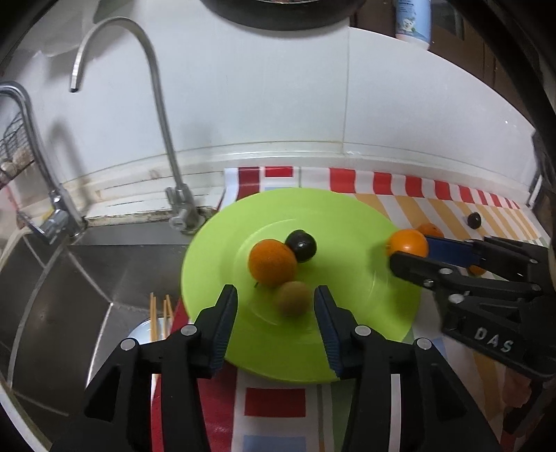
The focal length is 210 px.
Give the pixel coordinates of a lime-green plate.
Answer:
(351, 240)

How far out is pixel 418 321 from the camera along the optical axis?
0.148m

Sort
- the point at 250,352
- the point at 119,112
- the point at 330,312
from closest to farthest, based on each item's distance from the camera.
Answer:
1. the point at 330,312
2. the point at 250,352
3. the point at 119,112

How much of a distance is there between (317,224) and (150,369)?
21.0 centimetres

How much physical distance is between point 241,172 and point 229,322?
0.810 ft

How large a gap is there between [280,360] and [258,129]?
28.4 centimetres

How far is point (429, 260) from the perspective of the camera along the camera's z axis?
10.5cm

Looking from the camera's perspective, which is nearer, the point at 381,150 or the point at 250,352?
the point at 250,352

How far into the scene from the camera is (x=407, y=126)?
260mm

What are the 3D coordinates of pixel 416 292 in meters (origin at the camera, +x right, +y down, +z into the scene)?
(0.121, 0.048, 0.150)

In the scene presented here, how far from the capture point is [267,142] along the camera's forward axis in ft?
0.964

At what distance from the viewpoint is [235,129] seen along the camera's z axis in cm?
27.9

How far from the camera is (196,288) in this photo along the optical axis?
0.542 feet

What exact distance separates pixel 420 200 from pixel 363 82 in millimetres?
203

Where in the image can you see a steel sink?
(70, 278)

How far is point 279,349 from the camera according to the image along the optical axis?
13.3cm

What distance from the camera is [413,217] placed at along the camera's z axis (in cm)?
25.4

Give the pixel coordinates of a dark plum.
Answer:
(301, 246)

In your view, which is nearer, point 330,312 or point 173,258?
point 330,312

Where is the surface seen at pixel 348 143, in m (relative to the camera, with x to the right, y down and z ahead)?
(0.111, -0.143, 0.292)

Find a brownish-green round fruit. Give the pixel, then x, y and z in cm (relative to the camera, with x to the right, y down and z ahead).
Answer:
(291, 298), at (1.1, 4.3, 14.5)
